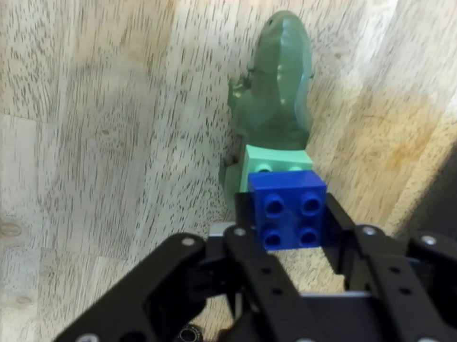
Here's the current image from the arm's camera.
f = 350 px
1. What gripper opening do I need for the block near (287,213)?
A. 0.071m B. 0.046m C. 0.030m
C
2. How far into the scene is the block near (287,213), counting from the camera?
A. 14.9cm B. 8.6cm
A
